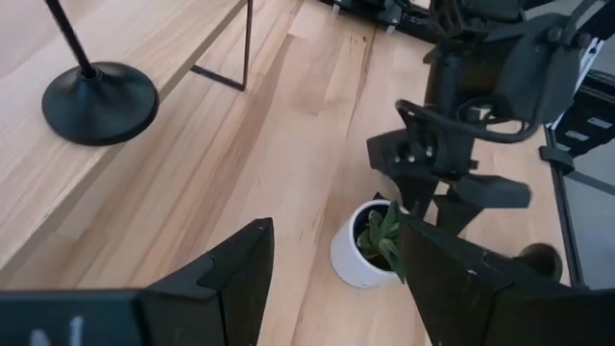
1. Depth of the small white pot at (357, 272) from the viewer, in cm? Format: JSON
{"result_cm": 30.4}
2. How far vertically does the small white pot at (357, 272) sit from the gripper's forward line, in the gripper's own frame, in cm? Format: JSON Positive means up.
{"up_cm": -13.7}
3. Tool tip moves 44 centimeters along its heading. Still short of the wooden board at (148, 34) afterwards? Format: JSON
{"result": false}
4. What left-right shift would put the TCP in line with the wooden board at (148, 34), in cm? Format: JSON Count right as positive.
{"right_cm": -14.3}
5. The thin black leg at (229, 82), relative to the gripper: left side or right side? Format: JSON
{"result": "left"}
